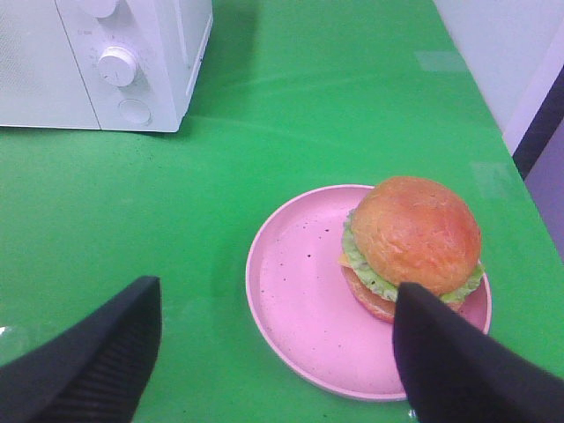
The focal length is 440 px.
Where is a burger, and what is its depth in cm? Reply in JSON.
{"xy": [412, 239], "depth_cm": 32.6}
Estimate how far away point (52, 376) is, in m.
0.069
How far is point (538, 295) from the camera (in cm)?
41.3
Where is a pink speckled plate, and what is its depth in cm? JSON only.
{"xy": [300, 300], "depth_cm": 39.9}
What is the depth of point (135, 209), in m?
0.468
